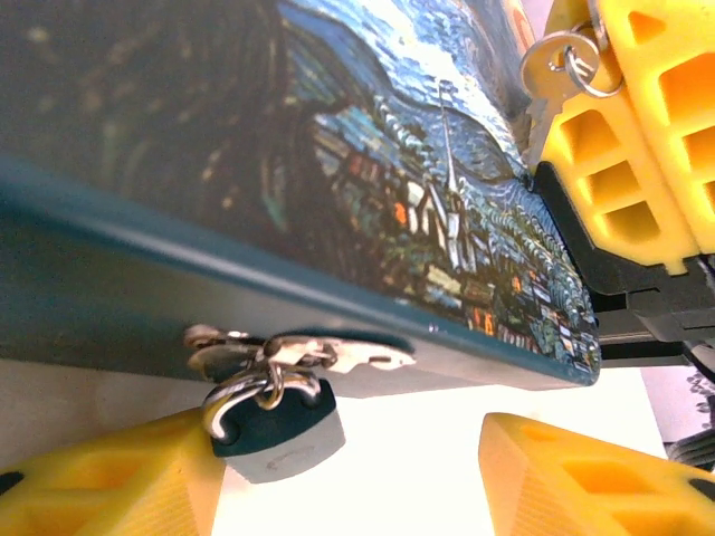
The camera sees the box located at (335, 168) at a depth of 5.0 centimetres.
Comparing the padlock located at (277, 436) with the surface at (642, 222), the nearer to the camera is the padlock located at (277, 436).
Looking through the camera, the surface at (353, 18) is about 6.0 centimetres away.
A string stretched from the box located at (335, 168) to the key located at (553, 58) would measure 6.3 centimetres.
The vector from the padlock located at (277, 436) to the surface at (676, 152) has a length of 9.2 centimetres.
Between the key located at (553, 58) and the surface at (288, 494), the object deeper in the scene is the surface at (288, 494).
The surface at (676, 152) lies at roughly 8.4 centimetres from the camera.
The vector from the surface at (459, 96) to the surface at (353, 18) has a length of 2.9 centimetres.
